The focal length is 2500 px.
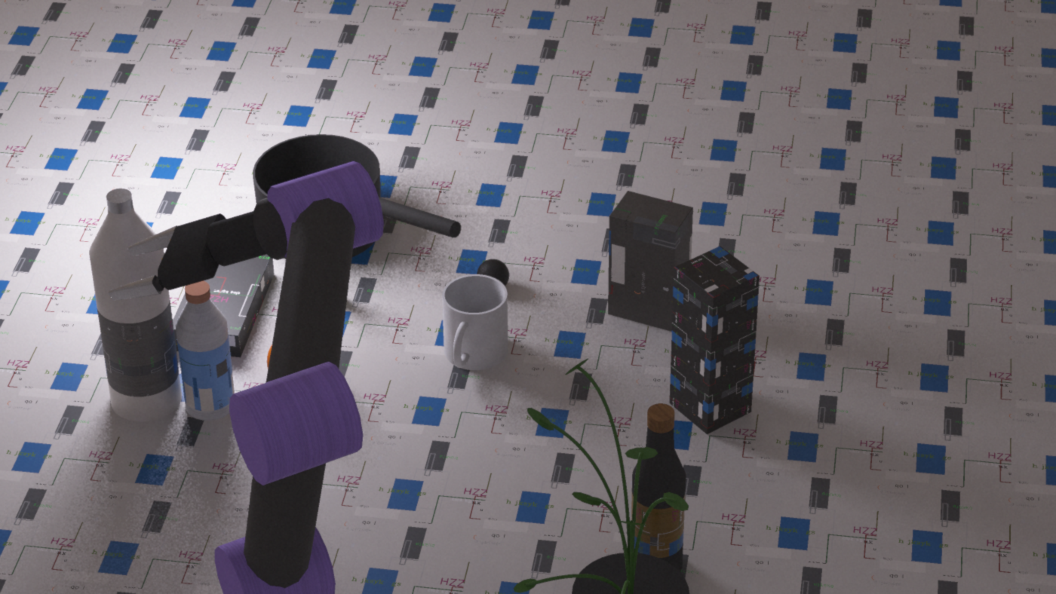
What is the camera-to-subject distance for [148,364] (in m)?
3.021

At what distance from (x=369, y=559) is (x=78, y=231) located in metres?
0.769

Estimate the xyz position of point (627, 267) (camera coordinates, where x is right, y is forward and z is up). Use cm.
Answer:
(12.7, 317.1, 3.8)

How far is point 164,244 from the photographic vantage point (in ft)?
9.253

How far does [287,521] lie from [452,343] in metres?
0.730

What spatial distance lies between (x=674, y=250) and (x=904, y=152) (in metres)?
0.544

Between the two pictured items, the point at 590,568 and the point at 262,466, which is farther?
the point at 590,568

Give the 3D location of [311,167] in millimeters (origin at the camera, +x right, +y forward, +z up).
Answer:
(-296, 3423, 177)

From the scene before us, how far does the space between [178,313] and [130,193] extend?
30.1cm

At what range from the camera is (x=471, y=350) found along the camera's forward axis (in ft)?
10.258

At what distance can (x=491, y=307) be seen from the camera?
3176 millimetres

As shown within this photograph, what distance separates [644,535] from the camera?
280.4 cm

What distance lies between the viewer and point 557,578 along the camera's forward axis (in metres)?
2.609

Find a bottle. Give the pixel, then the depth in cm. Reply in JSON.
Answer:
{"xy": [133, 320], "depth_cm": 297.6}

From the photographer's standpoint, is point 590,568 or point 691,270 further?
point 691,270

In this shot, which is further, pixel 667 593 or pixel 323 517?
pixel 323 517

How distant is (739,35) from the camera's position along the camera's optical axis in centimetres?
376.2

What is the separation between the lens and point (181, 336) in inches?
118.26
